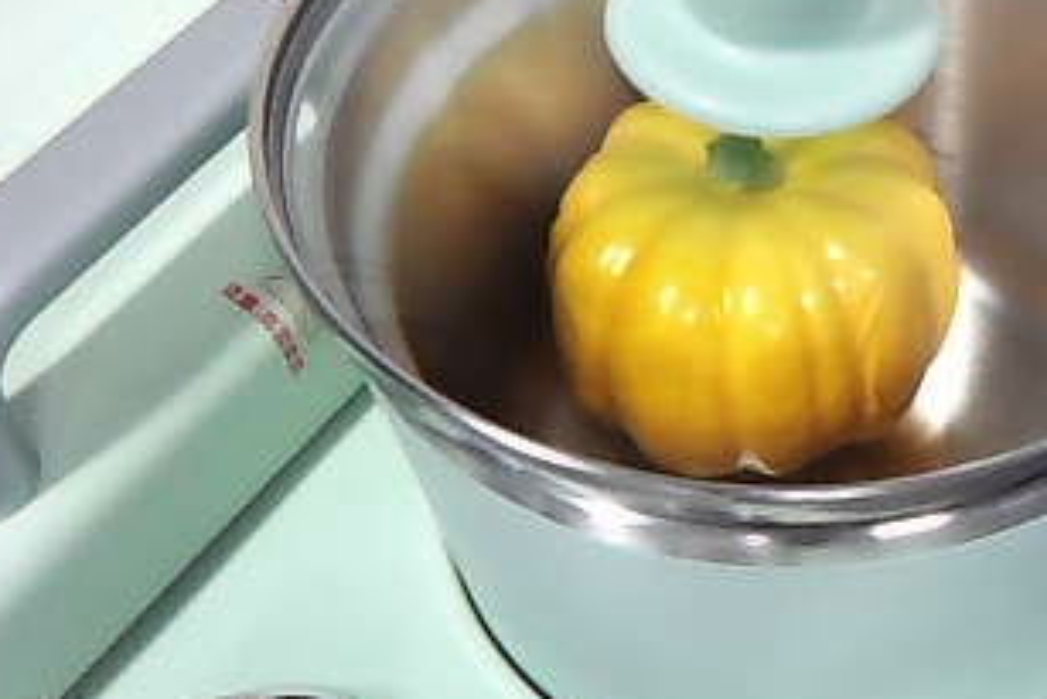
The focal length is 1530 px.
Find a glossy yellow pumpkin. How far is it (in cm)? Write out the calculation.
Location: (755, 288)
Edges: (554, 279), (948, 312)
Apparent span = √((948 − 554)² + (312 − 279)²) = 395 px
Actual span ≈ 7.5 cm
Depth = focal length × actual span ÷ apparent span = 1530 × 7.5 ÷ 395 = 29.1 cm
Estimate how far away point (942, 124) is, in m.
0.300
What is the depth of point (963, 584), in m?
0.221
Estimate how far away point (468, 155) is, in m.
0.283
